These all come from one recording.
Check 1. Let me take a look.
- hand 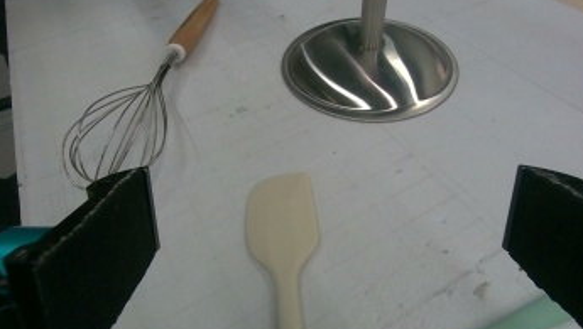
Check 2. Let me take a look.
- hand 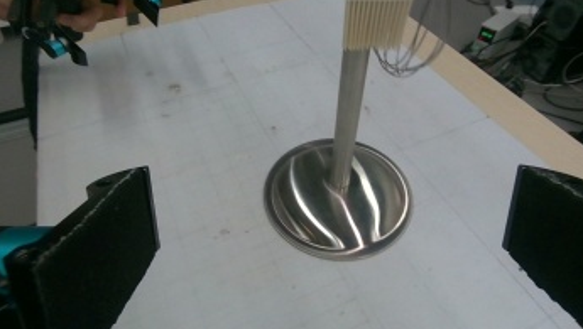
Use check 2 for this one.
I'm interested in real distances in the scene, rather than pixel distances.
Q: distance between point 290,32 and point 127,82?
The distance is about 25.1 centimeters.

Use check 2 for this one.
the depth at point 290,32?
Its depth is about 57.4 centimeters.

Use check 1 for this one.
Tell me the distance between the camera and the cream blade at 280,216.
22.0 centimeters, roughly.

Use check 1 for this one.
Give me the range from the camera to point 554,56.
Around 30.8 centimeters.

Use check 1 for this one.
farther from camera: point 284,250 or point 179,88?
Point 179,88 is further away.

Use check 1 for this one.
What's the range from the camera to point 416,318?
17.8 centimeters or so.

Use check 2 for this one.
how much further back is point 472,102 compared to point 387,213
Depth difference is 11.4 centimeters.

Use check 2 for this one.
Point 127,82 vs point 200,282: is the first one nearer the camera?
no

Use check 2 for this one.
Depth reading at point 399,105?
I'd estimate 46.0 centimeters.

